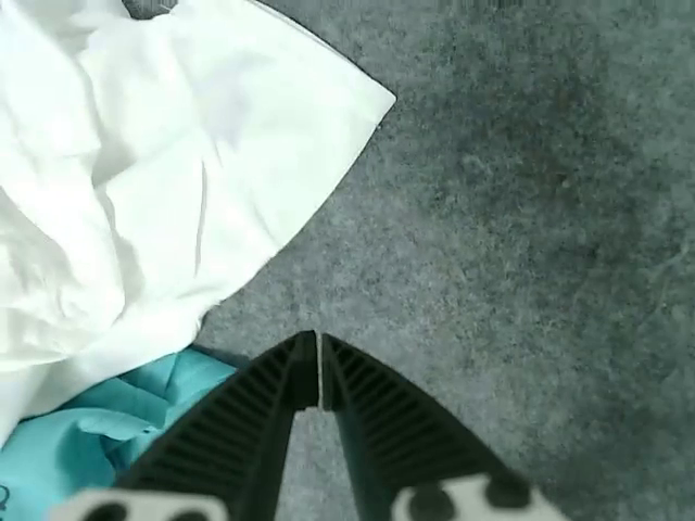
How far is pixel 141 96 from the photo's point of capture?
0.734ft

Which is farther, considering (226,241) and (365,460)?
(226,241)

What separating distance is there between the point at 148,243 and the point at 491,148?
0.17m

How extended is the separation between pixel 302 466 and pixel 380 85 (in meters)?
0.19

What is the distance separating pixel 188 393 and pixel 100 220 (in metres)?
0.09

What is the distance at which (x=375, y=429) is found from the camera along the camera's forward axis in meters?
0.10

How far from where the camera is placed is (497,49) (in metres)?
0.21

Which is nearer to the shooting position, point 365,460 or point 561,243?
point 365,460

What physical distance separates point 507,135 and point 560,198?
0.04 meters

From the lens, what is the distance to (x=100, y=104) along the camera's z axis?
225 mm

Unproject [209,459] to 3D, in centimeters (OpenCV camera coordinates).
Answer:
(-2.3, 3.5, 8.6)

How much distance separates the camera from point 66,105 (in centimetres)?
22.6

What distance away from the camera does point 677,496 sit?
265 millimetres

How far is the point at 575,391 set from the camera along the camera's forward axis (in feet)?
0.82

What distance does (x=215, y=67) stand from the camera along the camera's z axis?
0.22 metres

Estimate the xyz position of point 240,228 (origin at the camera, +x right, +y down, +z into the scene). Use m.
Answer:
(-0.047, -0.014, 0.236)

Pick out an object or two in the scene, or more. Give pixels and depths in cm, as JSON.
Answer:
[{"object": "grey carpeted counter", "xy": [521, 195], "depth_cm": 22.6}, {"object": "teal cloth shirt", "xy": [99, 424], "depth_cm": 20.4}, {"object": "crumpled white cloth shirt", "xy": [164, 185], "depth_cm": 23.3}]
